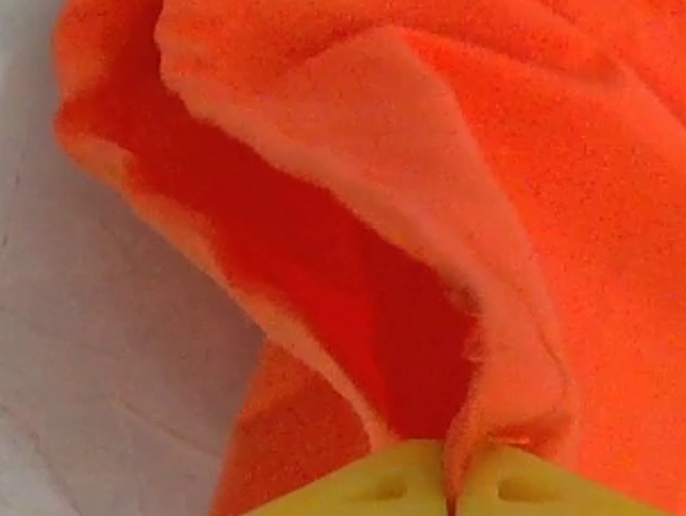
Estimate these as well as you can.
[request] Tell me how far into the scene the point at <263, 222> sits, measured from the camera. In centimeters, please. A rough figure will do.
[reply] The depth is 18 cm.
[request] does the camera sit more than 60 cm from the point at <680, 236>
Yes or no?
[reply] No.
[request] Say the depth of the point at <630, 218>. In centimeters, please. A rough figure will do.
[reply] Roughly 28 cm.
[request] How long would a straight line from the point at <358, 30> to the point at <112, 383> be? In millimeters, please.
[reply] Roughly 105 mm.
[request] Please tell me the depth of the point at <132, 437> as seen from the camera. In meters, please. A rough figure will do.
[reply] About 0.22 m from the camera.
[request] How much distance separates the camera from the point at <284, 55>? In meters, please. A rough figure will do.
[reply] Around 0.22 m.
